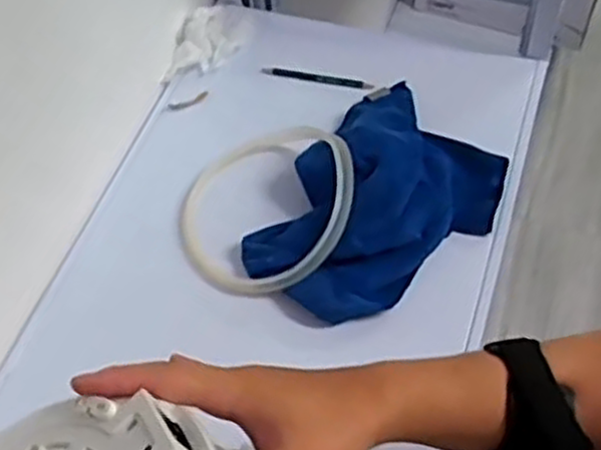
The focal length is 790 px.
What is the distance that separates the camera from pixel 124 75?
0.86 meters

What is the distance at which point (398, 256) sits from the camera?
727 mm

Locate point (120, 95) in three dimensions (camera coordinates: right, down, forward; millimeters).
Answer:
(-197, -142, 862)

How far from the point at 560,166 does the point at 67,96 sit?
136.5 centimetres

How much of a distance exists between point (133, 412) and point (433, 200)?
1.396 ft

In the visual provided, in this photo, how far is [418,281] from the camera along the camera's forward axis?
2.573 feet

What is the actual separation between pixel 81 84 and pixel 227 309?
28.0 centimetres

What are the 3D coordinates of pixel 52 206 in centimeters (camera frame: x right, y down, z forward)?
(-25.8, -1.9, 82.1)

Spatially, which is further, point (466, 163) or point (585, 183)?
point (585, 183)

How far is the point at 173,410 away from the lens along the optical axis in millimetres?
426

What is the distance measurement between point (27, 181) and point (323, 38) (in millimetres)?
399

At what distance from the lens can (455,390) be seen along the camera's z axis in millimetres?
447

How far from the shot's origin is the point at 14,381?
72.2cm

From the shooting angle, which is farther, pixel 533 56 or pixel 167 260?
pixel 533 56

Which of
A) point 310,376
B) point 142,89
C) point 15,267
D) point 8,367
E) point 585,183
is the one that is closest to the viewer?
point 310,376

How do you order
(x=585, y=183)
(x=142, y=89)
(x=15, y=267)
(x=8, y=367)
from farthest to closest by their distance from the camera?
(x=585, y=183) > (x=142, y=89) > (x=15, y=267) > (x=8, y=367)

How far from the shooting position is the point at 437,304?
30.89 inches

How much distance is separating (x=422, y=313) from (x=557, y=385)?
34.2 centimetres

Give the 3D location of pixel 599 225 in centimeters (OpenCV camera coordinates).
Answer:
(74.1, 0.0, 194.9)

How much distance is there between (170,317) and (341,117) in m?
0.31

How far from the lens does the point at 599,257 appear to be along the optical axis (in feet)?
6.56

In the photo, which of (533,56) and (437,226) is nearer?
(437,226)

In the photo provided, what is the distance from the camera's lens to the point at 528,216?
6.322ft
